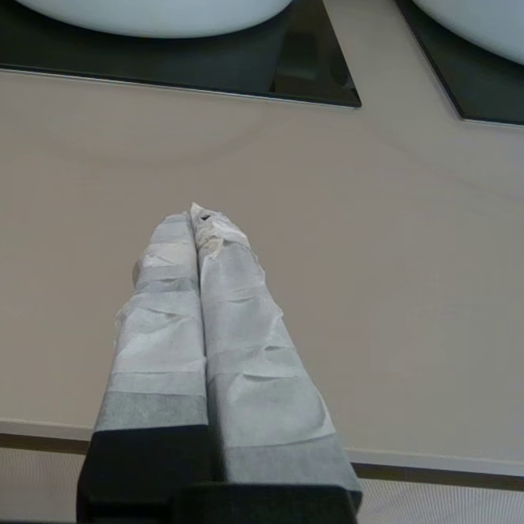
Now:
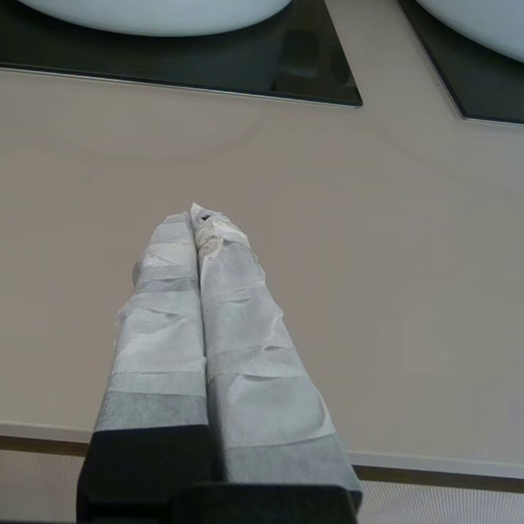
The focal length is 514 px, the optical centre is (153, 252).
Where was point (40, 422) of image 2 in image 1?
[40, 421]
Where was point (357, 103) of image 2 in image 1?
[356, 104]
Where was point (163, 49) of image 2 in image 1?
[163, 51]
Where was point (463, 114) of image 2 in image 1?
[461, 115]
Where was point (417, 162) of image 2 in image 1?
[416, 162]
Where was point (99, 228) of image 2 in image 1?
[100, 228]
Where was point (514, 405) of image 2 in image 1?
[513, 404]
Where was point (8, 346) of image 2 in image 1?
[9, 345]
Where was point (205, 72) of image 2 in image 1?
[205, 73]
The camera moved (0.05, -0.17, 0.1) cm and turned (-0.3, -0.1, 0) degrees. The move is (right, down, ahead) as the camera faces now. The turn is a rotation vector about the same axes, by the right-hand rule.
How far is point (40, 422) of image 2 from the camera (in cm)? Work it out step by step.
Same point in image 1: (40, 421)
Lens distortion: small
With the camera's turn undone = (40, 421) rotated by (0.3, 0.1, 0) degrees = (41, 418)
Parallax in y = 418 - 422 = -4 px, too small to triangulate
Depth by eye ~ 23.2 cm
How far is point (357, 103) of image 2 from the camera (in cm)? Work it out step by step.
Same point in image 1: (356, 104)
Lens distortion: small
With the camera's turn undone = (356, 104) rotated by (0.3, 0.1, 0) degrees = (357, 101)
Parallax in y = 101 - 103 = -2 px, too small to triangulate
Depth by eye ~ 39.7 cm
